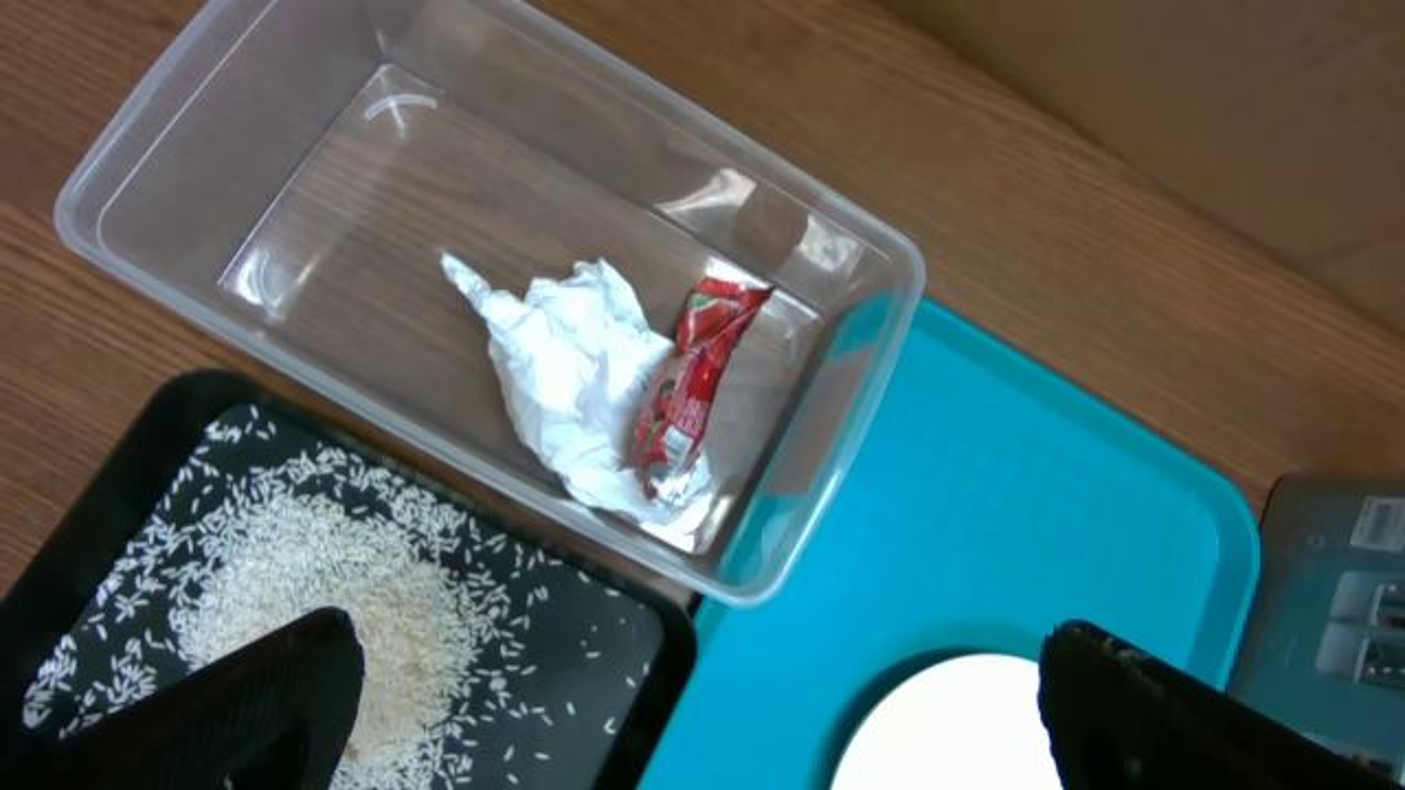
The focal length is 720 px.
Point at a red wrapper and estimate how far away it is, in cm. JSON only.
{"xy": [725, 303], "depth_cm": 39.2}
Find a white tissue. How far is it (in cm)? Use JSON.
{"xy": [578, 352], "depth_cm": 34.6}
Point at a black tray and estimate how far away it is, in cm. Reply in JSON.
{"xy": [135, 490], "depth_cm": 32.7}
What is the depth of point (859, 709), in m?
0.389
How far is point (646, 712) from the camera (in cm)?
36.5
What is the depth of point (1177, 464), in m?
0.441
